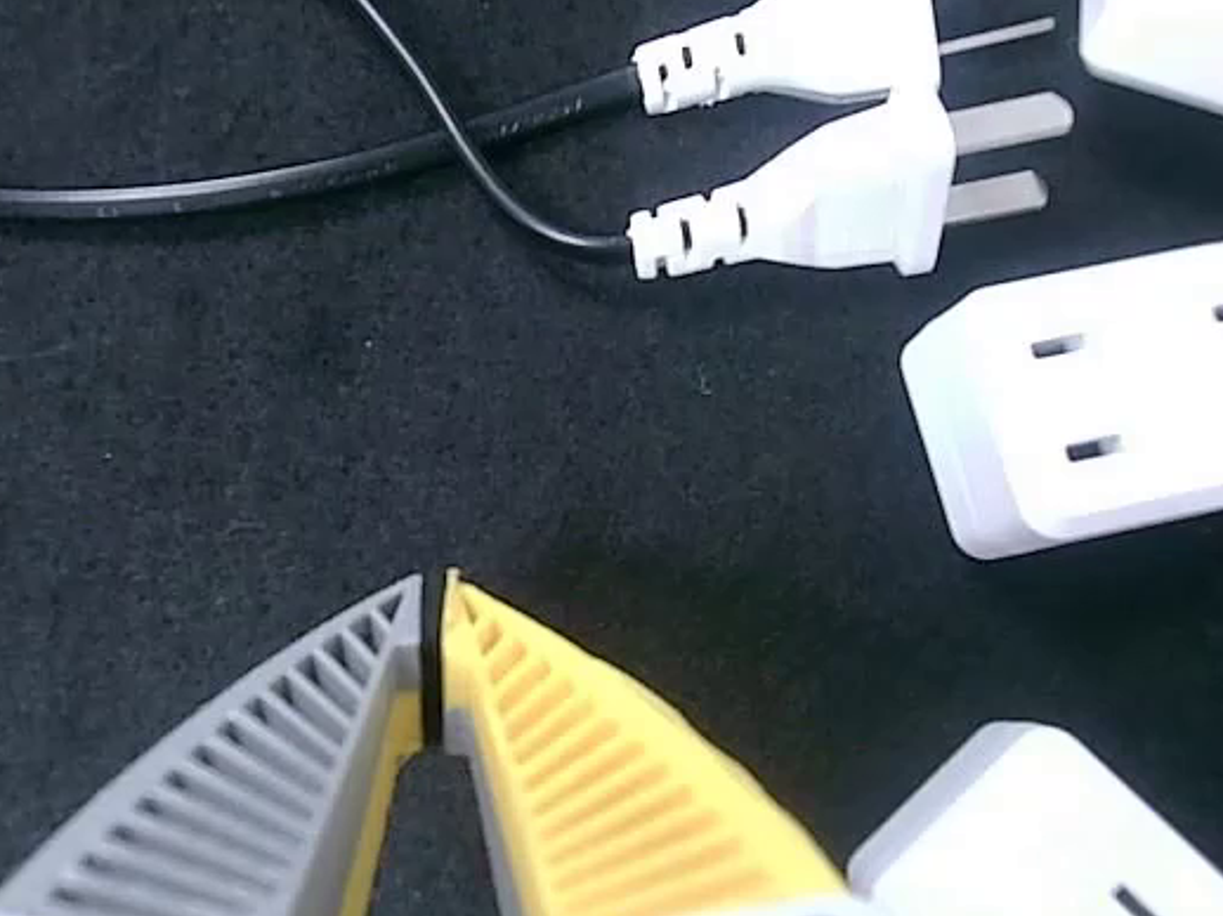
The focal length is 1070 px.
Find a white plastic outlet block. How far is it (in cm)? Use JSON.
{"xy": [1115, 395], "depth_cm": 11.7}
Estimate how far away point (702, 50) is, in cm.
14.7
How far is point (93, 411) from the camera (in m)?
0.155
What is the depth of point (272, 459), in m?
0.151
